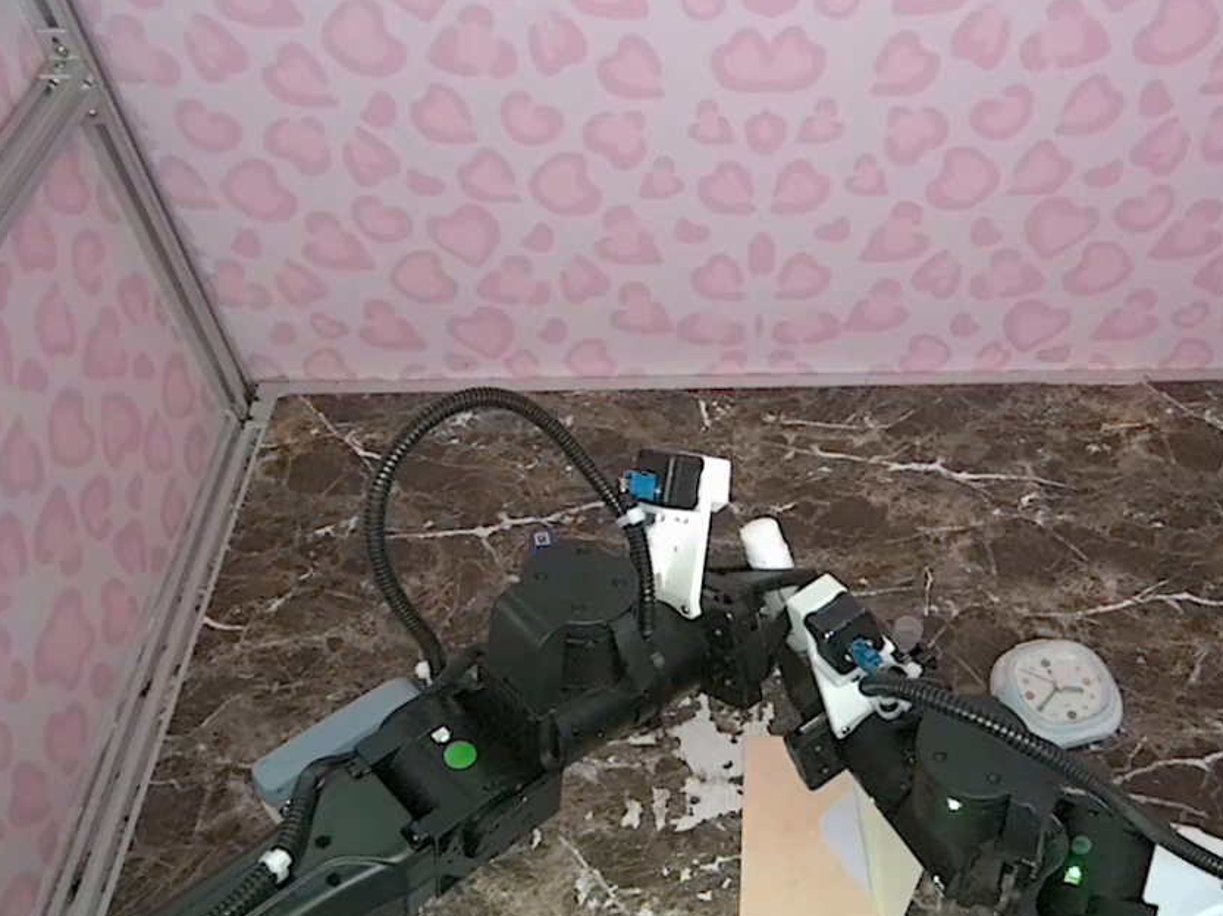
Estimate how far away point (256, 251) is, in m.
1.13
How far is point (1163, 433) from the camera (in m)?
1.18
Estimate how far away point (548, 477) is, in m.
1.16
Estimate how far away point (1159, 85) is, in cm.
100.5
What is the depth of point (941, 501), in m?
1.13
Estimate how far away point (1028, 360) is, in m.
1.26
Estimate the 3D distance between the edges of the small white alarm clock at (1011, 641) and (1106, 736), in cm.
10.9
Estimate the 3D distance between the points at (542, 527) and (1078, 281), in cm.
62.5
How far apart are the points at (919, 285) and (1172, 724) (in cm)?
50.7
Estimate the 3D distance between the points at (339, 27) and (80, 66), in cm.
21.9
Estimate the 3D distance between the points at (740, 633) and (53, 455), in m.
0.69
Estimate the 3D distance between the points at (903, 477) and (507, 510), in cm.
41.4
